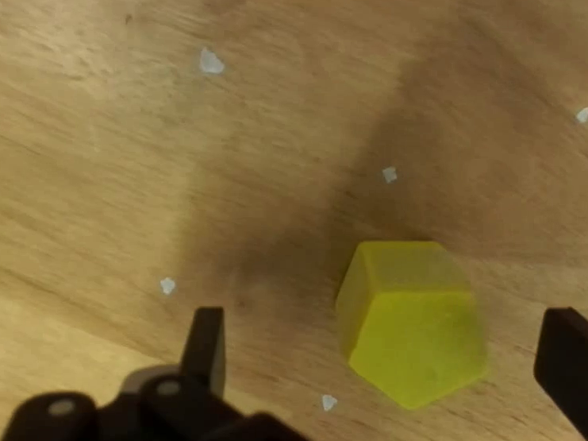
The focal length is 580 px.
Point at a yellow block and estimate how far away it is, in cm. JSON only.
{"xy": [409, 325], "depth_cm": 17.1}
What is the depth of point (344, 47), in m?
0.184
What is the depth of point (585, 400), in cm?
13.8
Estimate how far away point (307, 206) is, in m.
0.205
